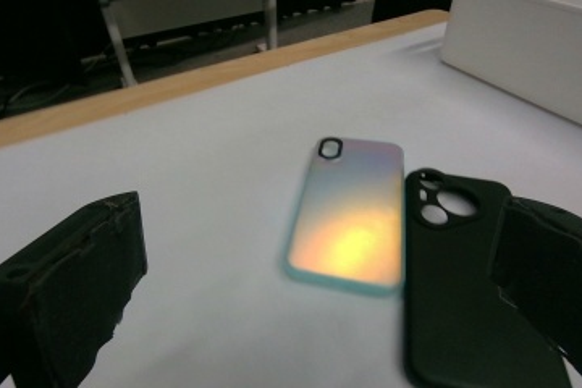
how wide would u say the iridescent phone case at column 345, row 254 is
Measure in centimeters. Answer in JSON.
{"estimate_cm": 7.3}

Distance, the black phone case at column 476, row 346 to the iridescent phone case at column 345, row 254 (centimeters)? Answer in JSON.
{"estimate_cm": 8.5}

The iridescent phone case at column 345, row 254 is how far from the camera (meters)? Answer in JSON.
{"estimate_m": 0.224}

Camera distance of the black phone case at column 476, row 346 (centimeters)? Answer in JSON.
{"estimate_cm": 17.8}

